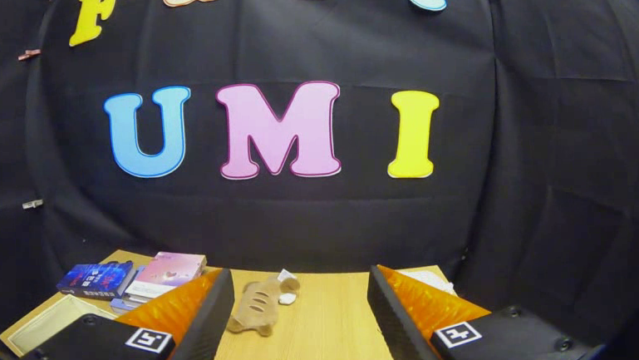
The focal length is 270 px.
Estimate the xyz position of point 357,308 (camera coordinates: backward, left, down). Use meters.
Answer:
(-0.626, -0.102, 0.378)

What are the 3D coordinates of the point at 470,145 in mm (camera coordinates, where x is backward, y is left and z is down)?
(-838, -527, -126)

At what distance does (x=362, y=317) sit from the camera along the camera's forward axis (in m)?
0.59

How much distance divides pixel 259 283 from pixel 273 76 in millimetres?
651

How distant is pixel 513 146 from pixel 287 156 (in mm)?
760

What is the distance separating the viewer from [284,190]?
81.8 cm

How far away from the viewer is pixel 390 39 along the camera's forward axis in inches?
28.29

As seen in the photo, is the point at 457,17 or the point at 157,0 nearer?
the point at 157,0

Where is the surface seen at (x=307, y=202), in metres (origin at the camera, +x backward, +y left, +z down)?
(-0.831, 0.035, 0.079)

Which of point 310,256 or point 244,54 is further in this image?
point 310,256

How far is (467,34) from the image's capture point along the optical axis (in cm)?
72.1

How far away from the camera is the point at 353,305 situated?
25.09 inches

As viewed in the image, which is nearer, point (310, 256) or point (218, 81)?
point (218, 81)

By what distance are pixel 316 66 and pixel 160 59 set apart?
1.626 ft

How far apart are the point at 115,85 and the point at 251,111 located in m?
0.51

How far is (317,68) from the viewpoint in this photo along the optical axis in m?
0.73

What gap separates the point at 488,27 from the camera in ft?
2.35

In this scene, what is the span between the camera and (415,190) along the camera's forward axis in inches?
33.89

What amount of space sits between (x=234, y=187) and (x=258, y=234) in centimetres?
18.9

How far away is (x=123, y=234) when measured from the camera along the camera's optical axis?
0.88m

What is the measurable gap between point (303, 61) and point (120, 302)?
923 mm
